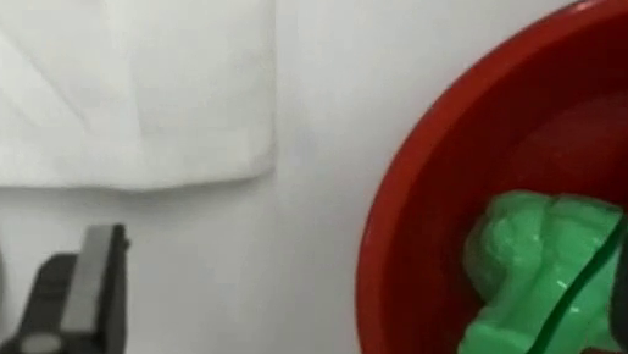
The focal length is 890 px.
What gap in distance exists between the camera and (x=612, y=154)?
276mm

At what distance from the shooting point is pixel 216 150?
0.870 ft

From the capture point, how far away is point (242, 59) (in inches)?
10.48

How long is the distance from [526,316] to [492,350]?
1.3 centimetres

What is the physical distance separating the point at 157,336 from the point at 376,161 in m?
0.098

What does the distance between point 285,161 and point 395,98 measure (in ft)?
0.131

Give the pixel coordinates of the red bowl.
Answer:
(588, 95)

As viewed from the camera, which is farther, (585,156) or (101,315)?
(585,156)

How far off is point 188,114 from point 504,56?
0.091 metres

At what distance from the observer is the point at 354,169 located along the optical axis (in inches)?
11.29

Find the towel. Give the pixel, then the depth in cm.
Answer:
(64, 60), 25.8 cm

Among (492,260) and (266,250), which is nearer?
(492,260)

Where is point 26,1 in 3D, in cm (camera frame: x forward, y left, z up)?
(26.2, 8.7, 5.3)

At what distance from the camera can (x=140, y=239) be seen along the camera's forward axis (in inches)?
11.81

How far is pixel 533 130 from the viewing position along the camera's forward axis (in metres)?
0.274

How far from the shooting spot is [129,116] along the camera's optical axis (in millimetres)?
255

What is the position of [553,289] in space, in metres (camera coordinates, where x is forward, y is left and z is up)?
(0.239, -0.060, -0.029)

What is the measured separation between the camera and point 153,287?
30.4cm
